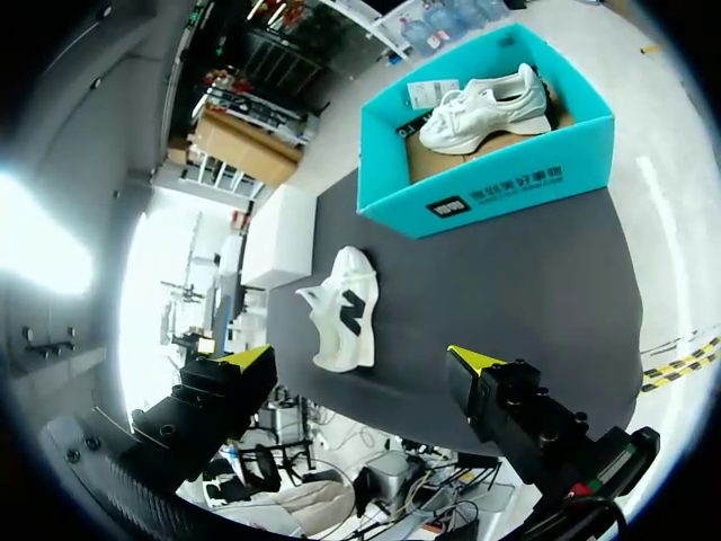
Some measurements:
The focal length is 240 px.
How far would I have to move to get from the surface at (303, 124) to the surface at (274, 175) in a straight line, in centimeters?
Roughly 93.1 centimeters.

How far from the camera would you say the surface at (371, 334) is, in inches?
20.0 inches, roughly.

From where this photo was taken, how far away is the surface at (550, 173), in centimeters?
About 21.8 centimeters.

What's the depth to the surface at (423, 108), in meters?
0.439 meters or so.

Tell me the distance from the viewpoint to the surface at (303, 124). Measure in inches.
It's 122.3 inches away.

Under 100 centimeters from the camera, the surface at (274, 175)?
no

